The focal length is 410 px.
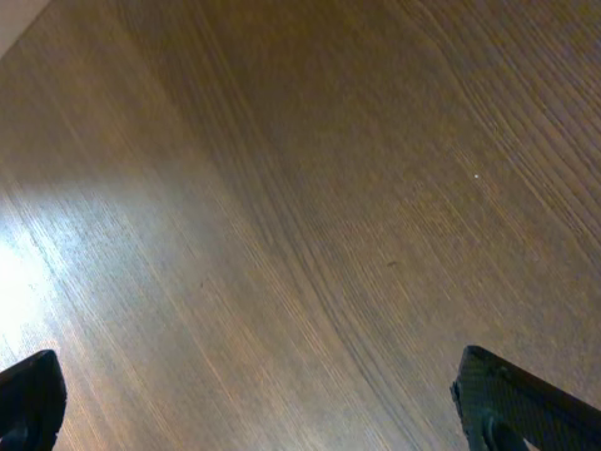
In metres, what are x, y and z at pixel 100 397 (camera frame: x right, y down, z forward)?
(-0.189, 0.163, 0.367)

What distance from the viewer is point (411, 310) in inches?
11.72

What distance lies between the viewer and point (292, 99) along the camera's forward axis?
0.311 m

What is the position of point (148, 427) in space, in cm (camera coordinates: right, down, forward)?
(-13.8, 18.4, 35.6)

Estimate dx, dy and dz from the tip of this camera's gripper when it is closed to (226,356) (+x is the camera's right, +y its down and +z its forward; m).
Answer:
(-0.053, 0.075, 0.239)

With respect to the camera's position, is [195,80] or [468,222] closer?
[468,222]

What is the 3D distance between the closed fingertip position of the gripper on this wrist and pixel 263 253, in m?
0.228

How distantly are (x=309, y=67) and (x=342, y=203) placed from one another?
0.345 ft

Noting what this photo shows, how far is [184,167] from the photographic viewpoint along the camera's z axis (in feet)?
1.096

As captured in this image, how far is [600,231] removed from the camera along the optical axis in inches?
10.63

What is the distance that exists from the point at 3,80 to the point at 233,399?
377 millimetres

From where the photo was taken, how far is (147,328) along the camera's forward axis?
35.1 centimetres

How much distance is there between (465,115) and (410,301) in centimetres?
13.3

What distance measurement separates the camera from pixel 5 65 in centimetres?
37.4

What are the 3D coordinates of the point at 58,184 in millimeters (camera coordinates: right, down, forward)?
(-230, -39, 366)

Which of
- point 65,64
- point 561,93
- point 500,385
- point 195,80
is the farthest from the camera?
point 65,64

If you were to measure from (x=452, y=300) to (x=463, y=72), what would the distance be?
0.155 meters

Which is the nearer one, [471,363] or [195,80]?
[471,363]

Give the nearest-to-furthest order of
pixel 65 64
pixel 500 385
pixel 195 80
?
pixel 500 385, pixel 195 80, pixel 65 64

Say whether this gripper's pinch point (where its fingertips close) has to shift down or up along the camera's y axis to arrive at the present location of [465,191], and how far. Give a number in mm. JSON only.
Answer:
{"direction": "up", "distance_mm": 57}

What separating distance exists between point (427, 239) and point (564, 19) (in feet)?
0.528

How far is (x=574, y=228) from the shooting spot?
0.273 metres

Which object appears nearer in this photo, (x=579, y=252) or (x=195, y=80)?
(x=579, y=252)

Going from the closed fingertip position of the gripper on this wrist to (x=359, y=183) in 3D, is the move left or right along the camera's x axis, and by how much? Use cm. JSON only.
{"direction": "right", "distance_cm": 5.2}

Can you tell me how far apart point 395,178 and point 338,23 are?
121 millimetres

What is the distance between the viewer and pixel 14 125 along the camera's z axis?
37.5 centimetres

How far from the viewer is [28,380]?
76 millimetres
